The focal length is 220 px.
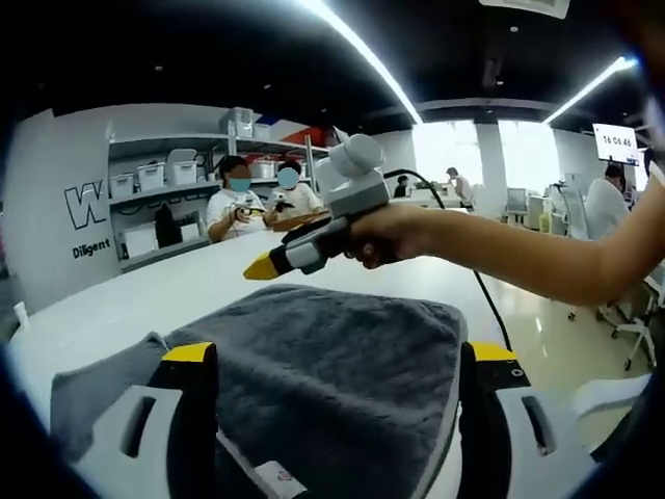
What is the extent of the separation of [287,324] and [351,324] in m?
0.080

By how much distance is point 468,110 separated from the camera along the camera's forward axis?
12.578ft

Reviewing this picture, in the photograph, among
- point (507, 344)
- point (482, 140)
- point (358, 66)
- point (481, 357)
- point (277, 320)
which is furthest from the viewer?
point (482, 140)

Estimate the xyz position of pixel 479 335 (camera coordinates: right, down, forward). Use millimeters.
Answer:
(150, 91, 182)

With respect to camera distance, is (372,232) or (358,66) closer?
(372,232)

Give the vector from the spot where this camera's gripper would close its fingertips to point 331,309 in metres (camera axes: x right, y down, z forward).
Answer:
(-0.003, 0.029, 0.160)

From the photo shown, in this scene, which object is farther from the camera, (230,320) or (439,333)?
(230,320)

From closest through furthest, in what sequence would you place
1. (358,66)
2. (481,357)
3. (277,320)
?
(481,357), (277,320), (358,66)

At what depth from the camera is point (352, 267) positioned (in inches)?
18.08

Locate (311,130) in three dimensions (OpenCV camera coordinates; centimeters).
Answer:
(-56.8, -267.5, 444.4)

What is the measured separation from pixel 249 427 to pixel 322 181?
0.761 ft

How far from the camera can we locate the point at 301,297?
0.326 metres

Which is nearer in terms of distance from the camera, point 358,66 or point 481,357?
point 481,357

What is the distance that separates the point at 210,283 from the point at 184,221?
100.97 inches

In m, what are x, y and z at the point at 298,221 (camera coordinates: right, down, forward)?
(-0.206, -0.148, 1.189)

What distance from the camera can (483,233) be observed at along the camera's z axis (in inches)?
6.50

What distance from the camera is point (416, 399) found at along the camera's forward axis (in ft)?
0.402

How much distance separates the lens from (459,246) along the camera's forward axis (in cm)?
17.6

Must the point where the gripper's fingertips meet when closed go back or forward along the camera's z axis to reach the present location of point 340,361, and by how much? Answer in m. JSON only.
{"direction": "forward", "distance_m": 0.059}

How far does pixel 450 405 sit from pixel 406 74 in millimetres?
4331

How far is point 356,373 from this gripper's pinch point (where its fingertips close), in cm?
7.0

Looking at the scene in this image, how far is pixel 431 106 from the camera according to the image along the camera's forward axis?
153.59 inches

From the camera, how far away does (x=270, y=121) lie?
11.786ft

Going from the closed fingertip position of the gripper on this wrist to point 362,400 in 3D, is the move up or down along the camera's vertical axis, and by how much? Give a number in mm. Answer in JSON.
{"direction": "down", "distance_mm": 58}

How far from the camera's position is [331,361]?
0.184m

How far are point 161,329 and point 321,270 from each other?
340 millimetres

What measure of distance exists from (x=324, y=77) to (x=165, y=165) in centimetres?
282.6
